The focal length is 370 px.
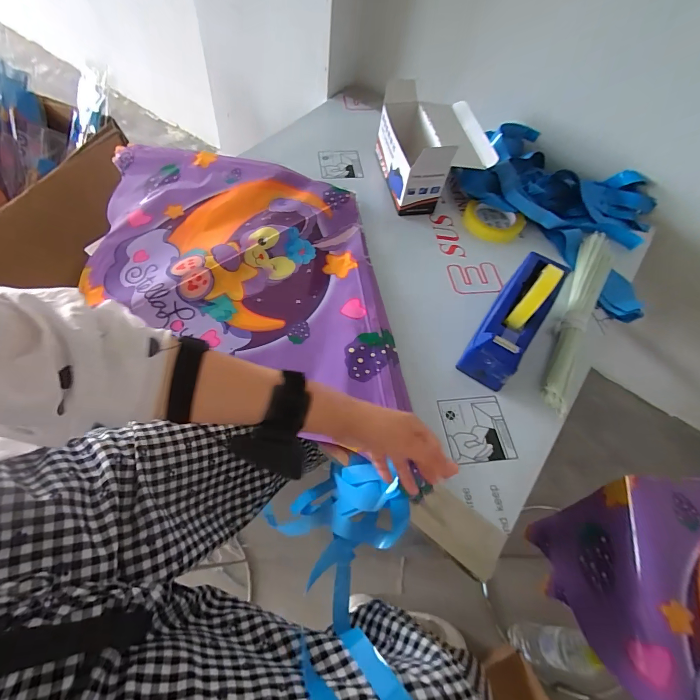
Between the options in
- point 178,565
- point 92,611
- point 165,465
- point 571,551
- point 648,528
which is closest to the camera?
point 92,611

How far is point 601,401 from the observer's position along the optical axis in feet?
3.95

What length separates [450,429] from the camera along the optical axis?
0.54m

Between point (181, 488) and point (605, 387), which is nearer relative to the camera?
point (181, 488)

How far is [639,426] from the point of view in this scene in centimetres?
116.7

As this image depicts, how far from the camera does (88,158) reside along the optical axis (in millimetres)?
820

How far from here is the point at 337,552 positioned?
0.49 meters

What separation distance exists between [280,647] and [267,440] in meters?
0.24

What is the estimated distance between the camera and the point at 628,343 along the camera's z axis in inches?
43.62

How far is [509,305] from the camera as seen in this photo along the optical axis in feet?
1.79

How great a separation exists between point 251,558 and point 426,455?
2.242 feet

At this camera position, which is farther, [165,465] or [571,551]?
[571,551]

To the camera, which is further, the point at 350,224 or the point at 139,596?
the point at 350,224

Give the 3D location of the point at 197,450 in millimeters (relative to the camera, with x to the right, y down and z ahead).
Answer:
(-202, 131, 472)

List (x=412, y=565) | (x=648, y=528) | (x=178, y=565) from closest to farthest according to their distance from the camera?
(x=178, y=565) → (x=648, y=528) → (x=412, y=565)

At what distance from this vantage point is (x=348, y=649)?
390mm

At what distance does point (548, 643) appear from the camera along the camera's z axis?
715mm

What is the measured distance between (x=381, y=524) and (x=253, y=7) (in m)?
1.29

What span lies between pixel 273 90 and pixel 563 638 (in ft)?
5.45

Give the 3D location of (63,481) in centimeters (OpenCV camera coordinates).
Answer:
(-28.0, 12.8, 34.2)

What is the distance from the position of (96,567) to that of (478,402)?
19.44 inches

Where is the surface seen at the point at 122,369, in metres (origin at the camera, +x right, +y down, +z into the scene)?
(-0.173, 0.014, 0.268)

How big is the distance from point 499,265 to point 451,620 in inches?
30.12
